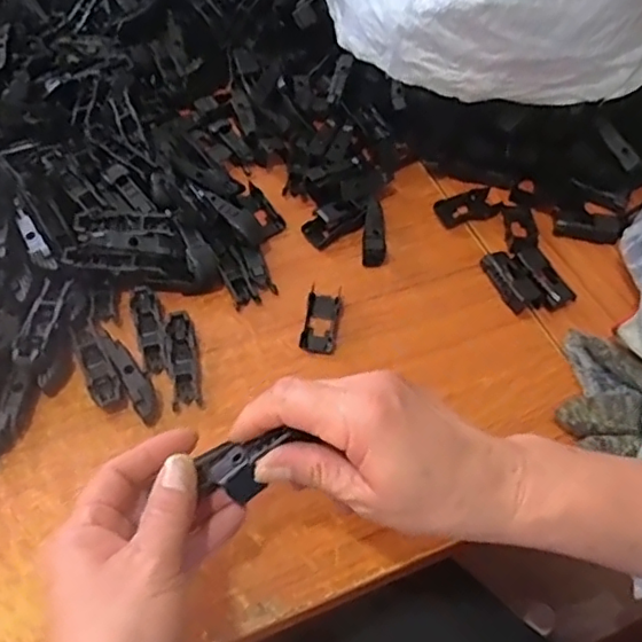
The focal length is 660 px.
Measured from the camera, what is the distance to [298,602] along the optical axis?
0.375 metres

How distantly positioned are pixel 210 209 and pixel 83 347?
0.466 ft

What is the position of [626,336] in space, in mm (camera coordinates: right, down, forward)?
(216, 11, 468)

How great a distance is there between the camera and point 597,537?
297mm

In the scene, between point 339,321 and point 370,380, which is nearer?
point 370,380

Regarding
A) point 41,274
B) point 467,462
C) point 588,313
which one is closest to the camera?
point 467,462

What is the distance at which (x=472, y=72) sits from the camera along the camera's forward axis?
0.494 m

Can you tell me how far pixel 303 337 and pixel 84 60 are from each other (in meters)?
0.349

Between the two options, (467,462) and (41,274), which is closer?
(467,462)

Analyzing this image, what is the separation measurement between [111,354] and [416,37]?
0.318m

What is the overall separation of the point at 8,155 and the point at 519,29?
393mm

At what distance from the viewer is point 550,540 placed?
11.84 inches

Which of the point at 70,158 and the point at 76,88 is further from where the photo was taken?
the point at 76,88

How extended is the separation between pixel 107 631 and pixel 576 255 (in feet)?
1.460

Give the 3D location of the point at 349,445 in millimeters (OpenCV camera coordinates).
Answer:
(13, 57, 302)

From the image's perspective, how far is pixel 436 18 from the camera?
47.2 centimetres

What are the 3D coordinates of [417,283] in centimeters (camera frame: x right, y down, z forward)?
(7.6, -2.9, 51.9)

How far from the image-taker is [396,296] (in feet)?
1.655

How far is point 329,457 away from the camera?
1.040 ft

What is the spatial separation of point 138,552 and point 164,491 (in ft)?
0.112

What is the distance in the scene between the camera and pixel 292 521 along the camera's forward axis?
403 mm

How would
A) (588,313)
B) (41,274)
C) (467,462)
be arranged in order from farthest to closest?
(588,313) > (41,274) > (467,462)

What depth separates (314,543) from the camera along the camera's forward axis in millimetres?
396
